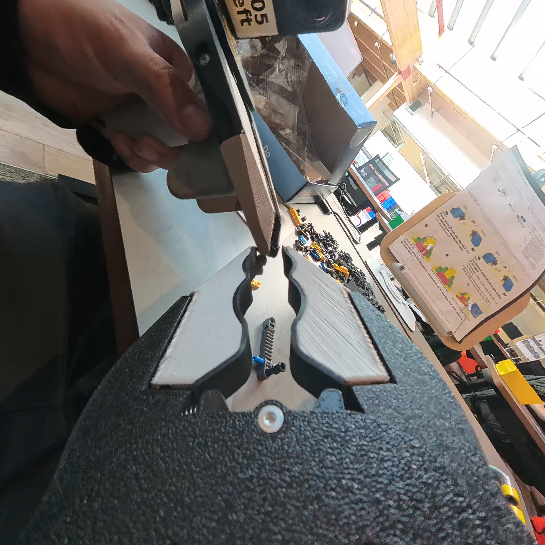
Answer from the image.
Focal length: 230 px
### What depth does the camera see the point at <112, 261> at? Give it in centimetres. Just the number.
16.0

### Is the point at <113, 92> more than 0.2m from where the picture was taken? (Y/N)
N.

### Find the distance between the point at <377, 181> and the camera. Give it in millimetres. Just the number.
2671

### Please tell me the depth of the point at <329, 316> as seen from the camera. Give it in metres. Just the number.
0.085

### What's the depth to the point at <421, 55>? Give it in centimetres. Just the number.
494.8

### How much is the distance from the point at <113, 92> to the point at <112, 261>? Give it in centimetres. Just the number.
10.5

